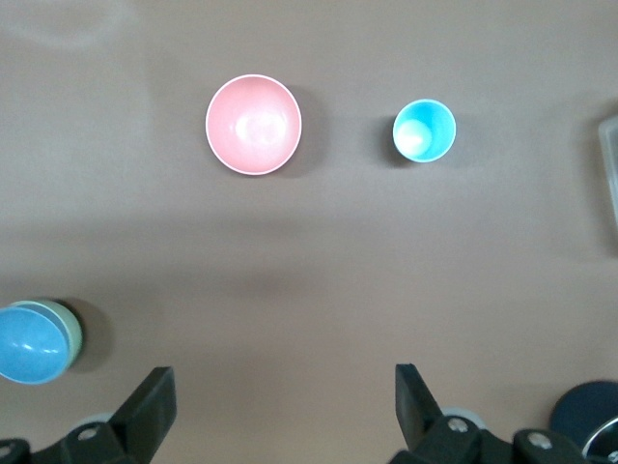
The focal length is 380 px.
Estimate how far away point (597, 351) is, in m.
0.56
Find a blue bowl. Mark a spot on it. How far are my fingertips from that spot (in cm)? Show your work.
Where the fingertips would meet: at (286, 369), depth ≈ 16.4 cm
Blue bowl: at (423, 128), depth ≈ 53.4 cm
Ahead = object depth − fingertip depth = 53.4 − 16.4 = 37.0 cm
Right of the fingertips ≈ 17.1 cm
Down from the fingertips ≈ -21.1 cm
Total distance = √(ahead² + right² + down²) = √(37.0² + 17.1² + (-21.1)²) = 45.9 cm
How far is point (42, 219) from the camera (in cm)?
62.1
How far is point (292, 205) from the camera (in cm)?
57.6
